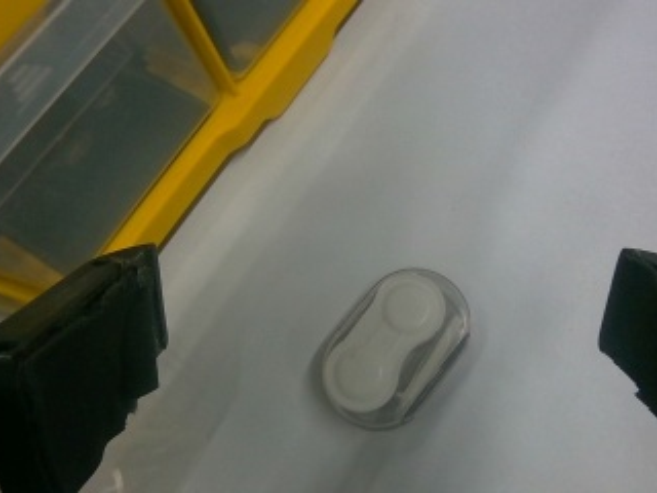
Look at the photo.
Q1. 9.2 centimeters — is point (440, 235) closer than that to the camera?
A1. Nope.

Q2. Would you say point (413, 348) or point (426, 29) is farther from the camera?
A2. Point (426, 29).

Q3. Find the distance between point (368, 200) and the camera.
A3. Approximately 20.7 centimeters.

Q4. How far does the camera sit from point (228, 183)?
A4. Approximately 22.5 centimeters.

